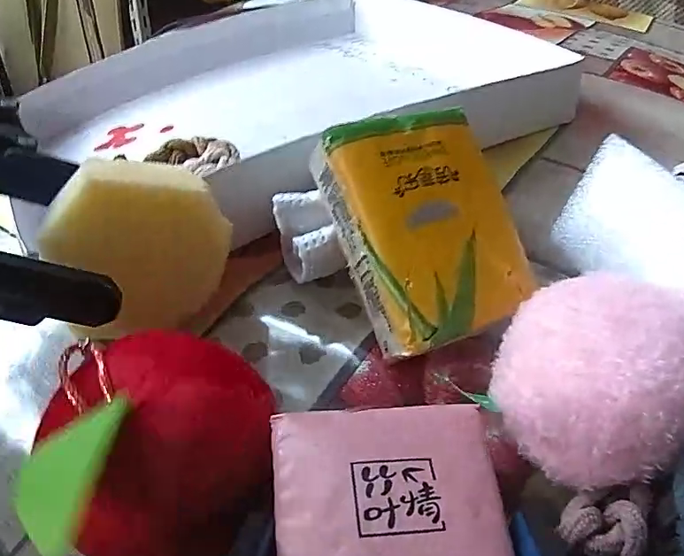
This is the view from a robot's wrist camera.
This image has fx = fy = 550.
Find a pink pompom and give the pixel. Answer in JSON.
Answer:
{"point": [606, 378]}
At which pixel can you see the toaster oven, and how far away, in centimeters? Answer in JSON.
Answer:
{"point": null, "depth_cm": null}
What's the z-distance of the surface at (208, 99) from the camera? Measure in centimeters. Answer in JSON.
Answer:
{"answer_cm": 36.2}
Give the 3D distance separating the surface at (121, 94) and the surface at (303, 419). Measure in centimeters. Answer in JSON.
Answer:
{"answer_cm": 36.1}
